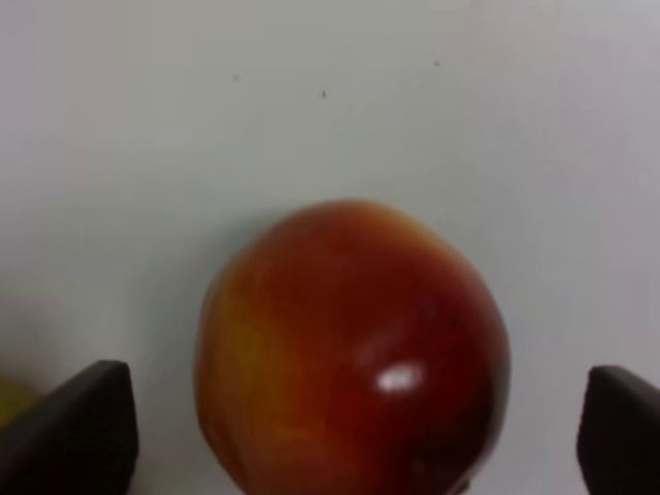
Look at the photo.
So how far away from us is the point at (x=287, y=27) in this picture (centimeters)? 15.7 cm
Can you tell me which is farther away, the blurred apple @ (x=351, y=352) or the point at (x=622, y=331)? the point at (x=622, y=331)
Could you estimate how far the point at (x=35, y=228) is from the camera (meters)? 0.169 m
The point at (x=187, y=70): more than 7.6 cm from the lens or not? yep
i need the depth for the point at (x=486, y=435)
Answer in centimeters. 12.0 cm
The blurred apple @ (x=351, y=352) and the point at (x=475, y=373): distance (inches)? 1.0 in
